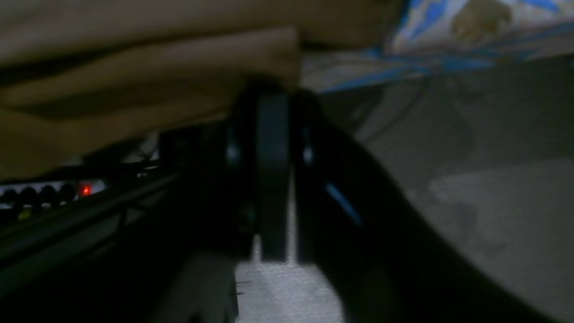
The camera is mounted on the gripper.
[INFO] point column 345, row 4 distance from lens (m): 0.118
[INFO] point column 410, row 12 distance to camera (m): 0.121
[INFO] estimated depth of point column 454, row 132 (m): 0.915
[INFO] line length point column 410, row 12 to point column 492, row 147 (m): 0.901
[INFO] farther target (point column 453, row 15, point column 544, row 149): point column 544, row 149
